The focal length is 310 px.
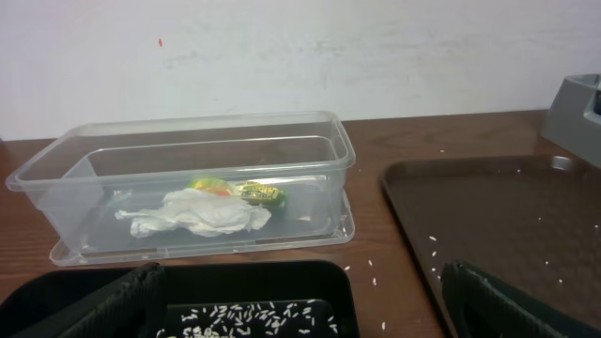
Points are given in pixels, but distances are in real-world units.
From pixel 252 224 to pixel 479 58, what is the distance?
52.4 cm

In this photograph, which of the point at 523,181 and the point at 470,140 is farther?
the point at 470,140

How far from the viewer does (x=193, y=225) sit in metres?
0.317

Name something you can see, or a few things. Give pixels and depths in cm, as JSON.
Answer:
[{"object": "tub", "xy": [197, 150], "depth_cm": 39.4}, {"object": "brown tray", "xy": [507, 216], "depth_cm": 35.3}]

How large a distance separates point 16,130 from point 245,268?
0.604 metres

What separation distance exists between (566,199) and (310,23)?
0.447 m

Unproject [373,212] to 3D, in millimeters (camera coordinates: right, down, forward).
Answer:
(86, 52, 372)

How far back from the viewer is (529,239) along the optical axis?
1.053 feet

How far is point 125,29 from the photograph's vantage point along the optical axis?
1.630 ft

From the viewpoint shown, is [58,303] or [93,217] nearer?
[58,303]

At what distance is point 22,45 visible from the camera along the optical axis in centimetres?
49.9

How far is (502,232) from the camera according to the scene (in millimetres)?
332

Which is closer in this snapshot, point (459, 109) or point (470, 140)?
point (470, 140)

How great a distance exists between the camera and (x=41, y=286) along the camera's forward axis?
0.245 m

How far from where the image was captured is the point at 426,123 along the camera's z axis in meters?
0.587

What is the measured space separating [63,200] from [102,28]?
34.7 centimetres

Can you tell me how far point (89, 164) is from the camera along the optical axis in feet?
1.194

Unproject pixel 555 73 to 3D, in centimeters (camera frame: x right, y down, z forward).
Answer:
(49.4, -18.8, 58.9)
